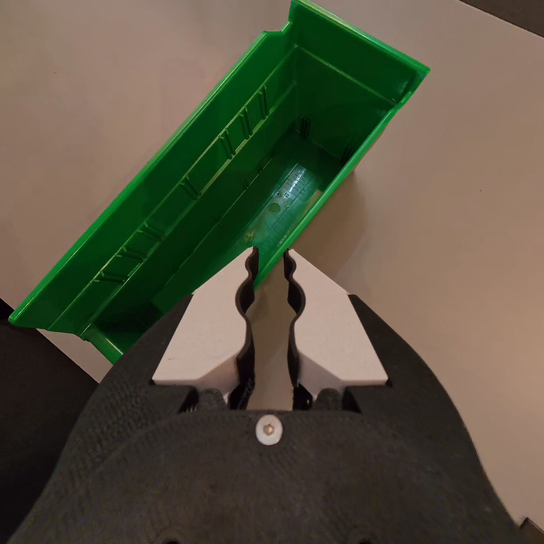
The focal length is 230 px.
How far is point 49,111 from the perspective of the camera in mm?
280

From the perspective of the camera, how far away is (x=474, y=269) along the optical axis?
219 millimetres

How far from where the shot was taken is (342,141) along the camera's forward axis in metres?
0.217

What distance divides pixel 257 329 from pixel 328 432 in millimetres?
181

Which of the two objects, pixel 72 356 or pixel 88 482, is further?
pixel 72 356

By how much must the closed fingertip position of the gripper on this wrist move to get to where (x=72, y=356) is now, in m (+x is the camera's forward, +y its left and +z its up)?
(0.082, 0.205, -0.102)

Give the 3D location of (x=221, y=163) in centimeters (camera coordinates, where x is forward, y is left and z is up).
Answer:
(18.7, 4.1, 8.9)

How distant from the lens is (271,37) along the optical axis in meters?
0.153

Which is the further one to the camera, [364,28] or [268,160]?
[364,28]

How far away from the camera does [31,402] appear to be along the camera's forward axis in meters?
0.247

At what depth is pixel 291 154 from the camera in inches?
9.48

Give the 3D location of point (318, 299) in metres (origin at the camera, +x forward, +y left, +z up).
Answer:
(0.092, -0.019, -0.011)

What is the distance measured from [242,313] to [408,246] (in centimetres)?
20.6

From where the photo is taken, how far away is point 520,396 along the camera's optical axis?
20.1 centimetres

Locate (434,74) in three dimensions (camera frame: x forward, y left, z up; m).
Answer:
(0.250, -0.178, 0.217)

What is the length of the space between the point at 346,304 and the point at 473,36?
37.2 centimetres

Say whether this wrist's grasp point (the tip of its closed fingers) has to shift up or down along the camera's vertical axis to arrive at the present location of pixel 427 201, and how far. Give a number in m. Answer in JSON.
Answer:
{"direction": "up", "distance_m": 0.057}

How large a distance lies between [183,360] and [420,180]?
0.898 feet

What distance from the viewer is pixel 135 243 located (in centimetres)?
16.8

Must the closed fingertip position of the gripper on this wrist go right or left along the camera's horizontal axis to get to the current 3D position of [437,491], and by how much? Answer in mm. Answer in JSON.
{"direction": "right", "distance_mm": 30}

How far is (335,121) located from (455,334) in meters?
0.224

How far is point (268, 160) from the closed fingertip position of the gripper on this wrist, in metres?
0.133

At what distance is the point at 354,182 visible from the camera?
0.240 m

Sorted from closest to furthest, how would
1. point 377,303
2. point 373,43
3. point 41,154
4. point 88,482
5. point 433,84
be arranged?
point 88,482 < point 373,43 < point 377,303 < point 433,84 < point 41,154

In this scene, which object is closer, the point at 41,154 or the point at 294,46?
the point at 294,46

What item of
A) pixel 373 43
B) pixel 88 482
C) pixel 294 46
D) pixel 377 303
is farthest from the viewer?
pixel 377 303

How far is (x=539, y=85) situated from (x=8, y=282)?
609 millimetres
